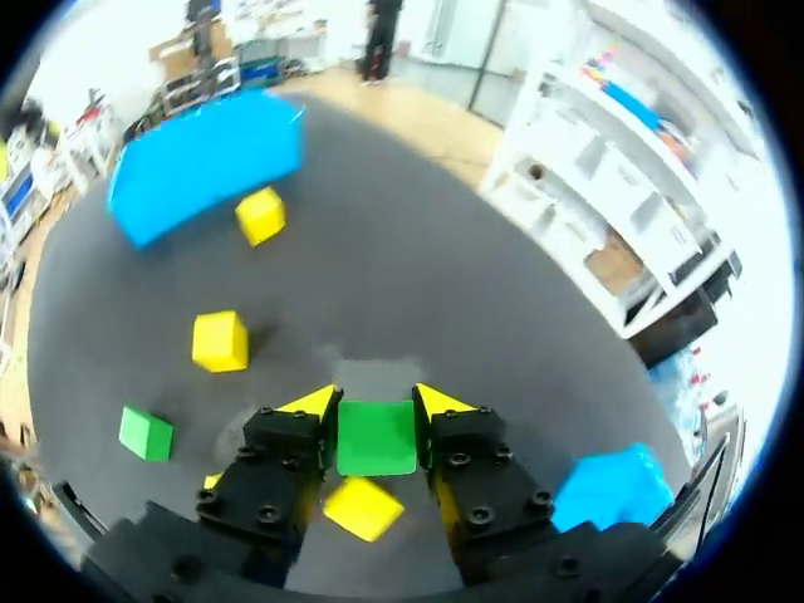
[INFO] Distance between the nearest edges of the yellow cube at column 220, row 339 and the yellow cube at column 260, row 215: 0.083 metres
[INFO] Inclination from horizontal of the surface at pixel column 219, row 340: 4°
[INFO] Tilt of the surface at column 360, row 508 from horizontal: 2°
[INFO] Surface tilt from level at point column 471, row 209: 0°
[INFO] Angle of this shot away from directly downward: 31°
